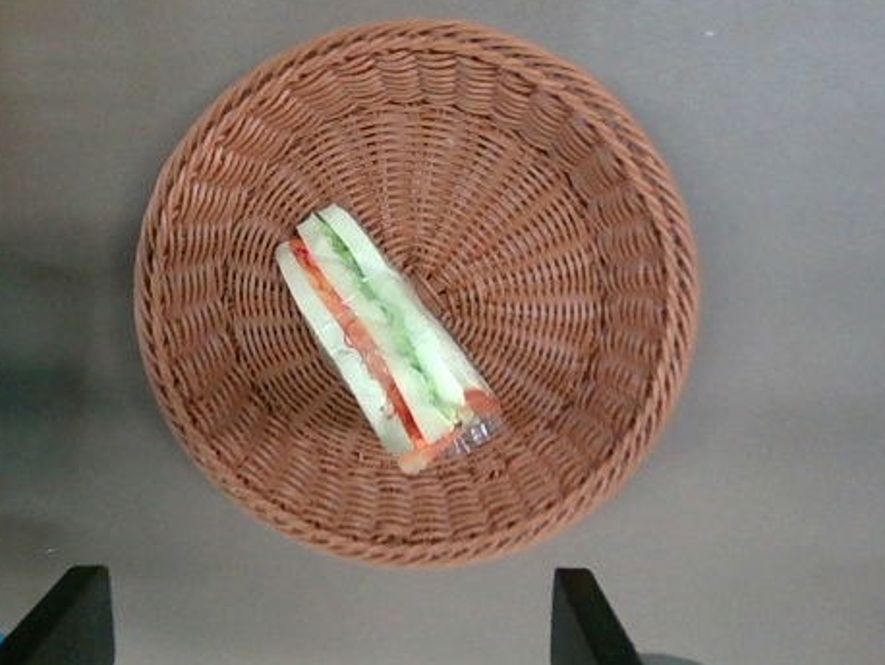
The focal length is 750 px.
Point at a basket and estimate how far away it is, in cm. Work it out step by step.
Location: (582, 176)
Endpoints: (134, 293), (698, 293)
Size in pixels = 698 - 134 = 564 px
Physical size: about 29.1 cm
Depth = focal length * physical size / size in pixels = 750 * 29.1 / 564 = 38.7 cm
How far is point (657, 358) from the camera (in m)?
0.391
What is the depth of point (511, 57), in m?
0.354
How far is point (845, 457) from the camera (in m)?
0.456
